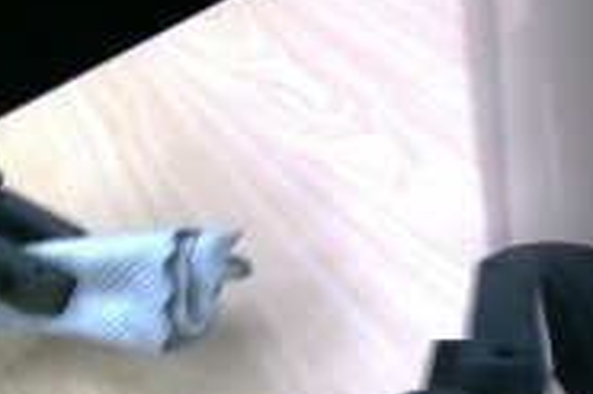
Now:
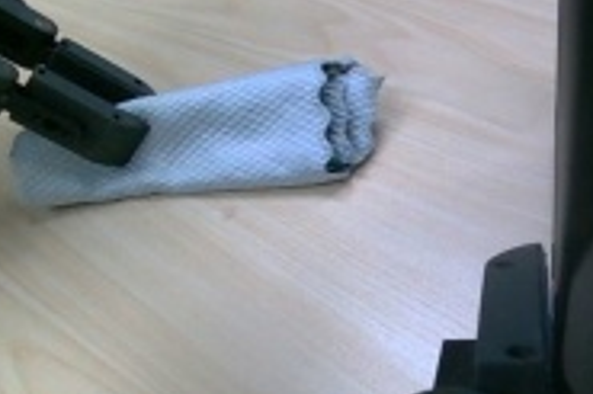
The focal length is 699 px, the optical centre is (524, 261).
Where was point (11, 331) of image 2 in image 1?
out of view
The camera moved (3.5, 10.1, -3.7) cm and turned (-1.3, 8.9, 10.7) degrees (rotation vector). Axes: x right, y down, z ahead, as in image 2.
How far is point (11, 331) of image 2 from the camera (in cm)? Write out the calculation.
Match in image 1: out of view, so can't triangulate
Estimated depth ~ 24.3 cm
